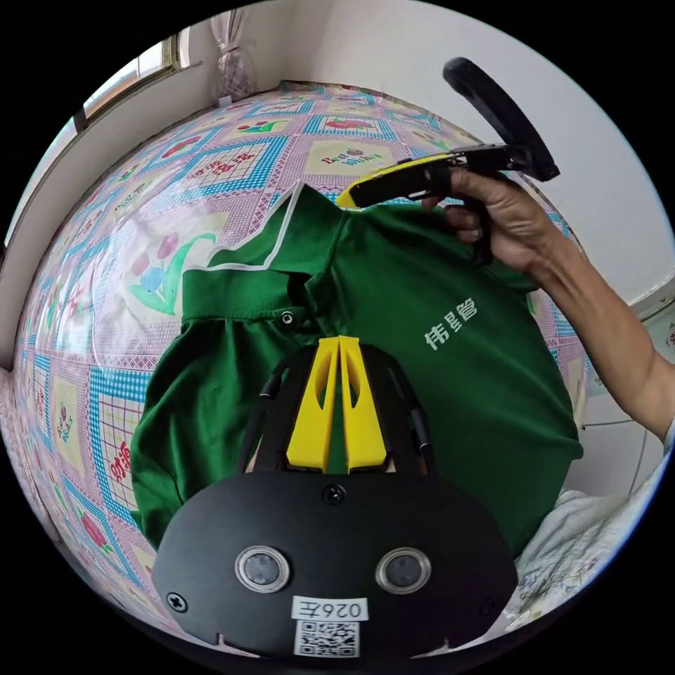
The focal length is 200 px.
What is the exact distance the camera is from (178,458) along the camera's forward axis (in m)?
0.150

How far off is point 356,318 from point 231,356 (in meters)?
0.140

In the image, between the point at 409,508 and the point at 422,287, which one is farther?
the point at 422,287

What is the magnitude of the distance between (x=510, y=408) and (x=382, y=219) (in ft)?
1.077

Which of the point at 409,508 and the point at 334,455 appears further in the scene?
the point at 334,455

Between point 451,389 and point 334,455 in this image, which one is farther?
point 451,389

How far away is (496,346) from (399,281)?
0.560ft

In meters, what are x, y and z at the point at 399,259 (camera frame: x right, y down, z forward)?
(0.078, -0.110, 0.240)

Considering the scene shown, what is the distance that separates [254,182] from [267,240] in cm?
17.3

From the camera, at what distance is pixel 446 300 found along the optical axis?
23.8 centimetres

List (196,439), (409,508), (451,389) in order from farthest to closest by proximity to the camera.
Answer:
1. (451,389)
2. (196,439)
3. (409,508)

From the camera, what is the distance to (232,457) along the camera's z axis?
0.160m

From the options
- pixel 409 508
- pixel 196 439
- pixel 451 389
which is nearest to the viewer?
pixel 409 508

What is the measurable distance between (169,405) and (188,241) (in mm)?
241

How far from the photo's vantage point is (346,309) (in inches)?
8.77

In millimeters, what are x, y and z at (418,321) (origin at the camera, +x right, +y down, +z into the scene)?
(96, -26, 227)

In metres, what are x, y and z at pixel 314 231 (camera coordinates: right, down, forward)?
(-0.033, -0.145, 0.234)

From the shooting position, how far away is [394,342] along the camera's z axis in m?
0.220

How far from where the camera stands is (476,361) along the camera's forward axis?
0.223m

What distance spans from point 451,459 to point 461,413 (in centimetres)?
5.7

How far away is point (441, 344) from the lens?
0.731 feet

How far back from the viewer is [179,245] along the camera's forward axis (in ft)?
0.742

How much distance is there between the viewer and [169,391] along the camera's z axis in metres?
0.160
